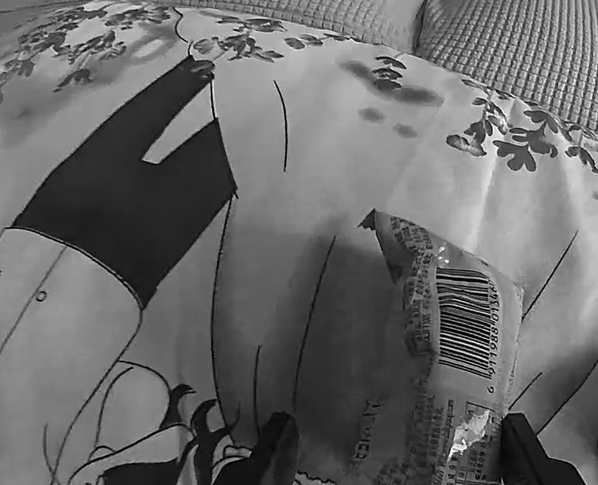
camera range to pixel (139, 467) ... 11.2 centimeters
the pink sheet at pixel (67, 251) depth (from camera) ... 14.3 centimeters
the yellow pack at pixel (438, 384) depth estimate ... 9.7 centimeters
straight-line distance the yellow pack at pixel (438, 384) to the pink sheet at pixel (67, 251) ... 13.3 centimeters
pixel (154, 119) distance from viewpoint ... 17.8 centimeters
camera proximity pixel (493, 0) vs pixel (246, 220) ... pixel (246, 220)
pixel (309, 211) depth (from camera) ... 15.6 centimeters
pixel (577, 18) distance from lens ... 26.9 centimeters
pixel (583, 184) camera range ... 17.4 centimeters
